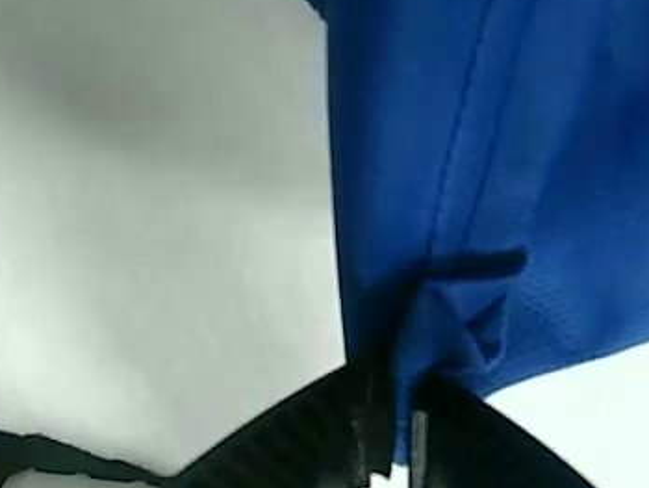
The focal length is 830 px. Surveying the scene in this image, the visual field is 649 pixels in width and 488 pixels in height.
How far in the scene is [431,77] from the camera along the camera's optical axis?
0.123 meters

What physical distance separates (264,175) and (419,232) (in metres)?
0.033

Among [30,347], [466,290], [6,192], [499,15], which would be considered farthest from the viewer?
[30,347]

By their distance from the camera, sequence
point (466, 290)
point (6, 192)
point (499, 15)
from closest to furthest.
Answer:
1. point (499, 15)
2. point (466, 290)
3. point (6, 192)

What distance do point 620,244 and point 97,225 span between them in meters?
0.100

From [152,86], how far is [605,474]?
12.3 centimetres

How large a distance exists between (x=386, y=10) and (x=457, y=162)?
0.026 m

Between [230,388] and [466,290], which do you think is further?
[230,388]

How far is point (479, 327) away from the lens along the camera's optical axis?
0.148 m

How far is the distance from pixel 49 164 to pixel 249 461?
82mm

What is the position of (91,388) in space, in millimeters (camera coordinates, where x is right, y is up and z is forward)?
(-53, -33, 201)

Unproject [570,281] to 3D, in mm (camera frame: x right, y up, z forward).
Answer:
(43, -6, 143)

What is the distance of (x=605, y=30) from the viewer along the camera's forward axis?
12.2 centimetres

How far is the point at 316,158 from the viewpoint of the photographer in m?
0.149

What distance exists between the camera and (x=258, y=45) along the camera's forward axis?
13.9 centimetres

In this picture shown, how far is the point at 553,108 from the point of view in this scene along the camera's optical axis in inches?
5.04

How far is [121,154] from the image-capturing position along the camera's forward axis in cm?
15.9

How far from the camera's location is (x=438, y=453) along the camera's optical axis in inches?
4.47

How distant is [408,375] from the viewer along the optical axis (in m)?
0.135

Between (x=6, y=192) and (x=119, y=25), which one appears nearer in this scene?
(x=119, y=25)

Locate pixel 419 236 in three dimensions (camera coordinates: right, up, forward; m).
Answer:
(0.016, 0.001, 0.137)

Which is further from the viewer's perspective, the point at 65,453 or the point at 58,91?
the point at 65,453
